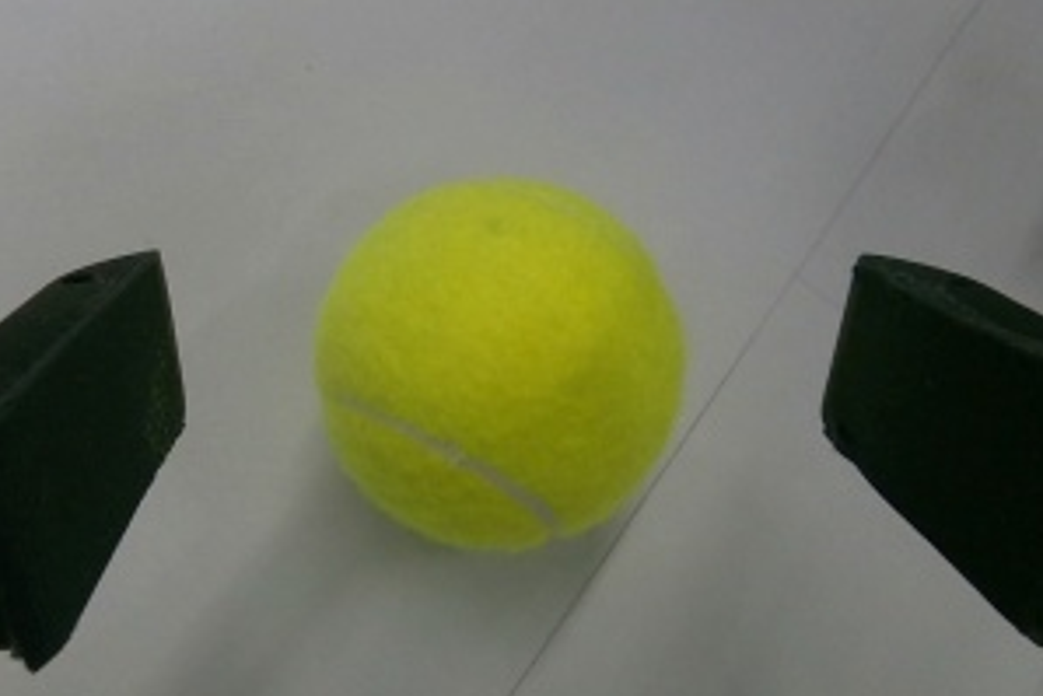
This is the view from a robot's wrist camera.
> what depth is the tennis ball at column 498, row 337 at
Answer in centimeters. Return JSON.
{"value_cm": 11.1}
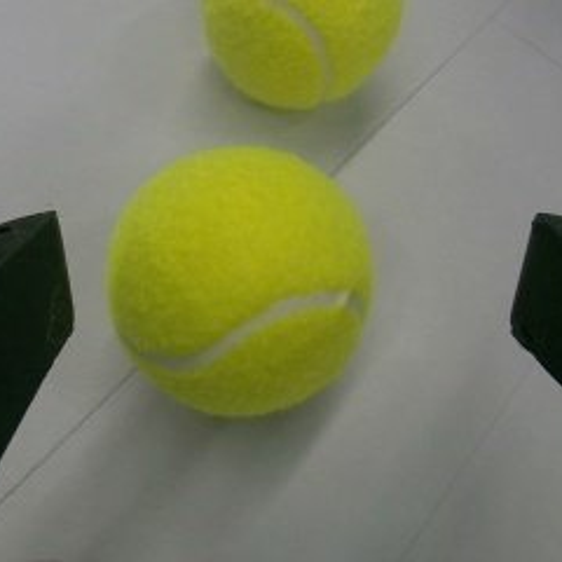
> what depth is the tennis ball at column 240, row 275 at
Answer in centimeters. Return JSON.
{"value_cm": 10.0}
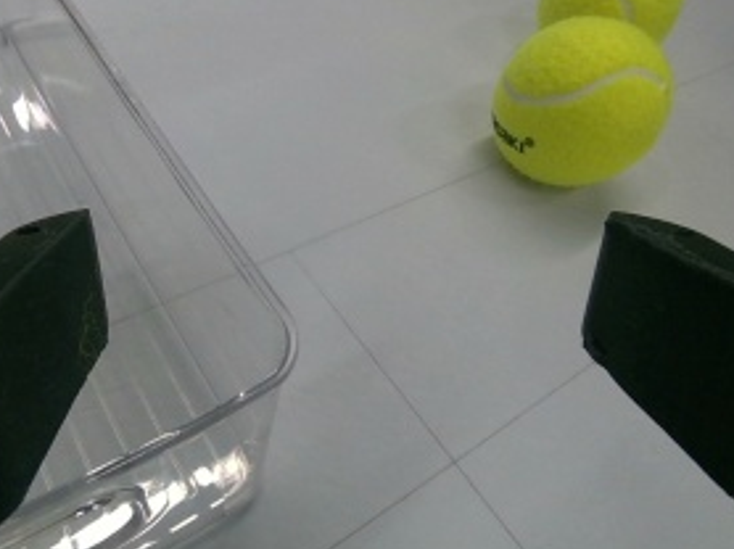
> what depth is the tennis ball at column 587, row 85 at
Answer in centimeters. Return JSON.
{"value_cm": 20.5}
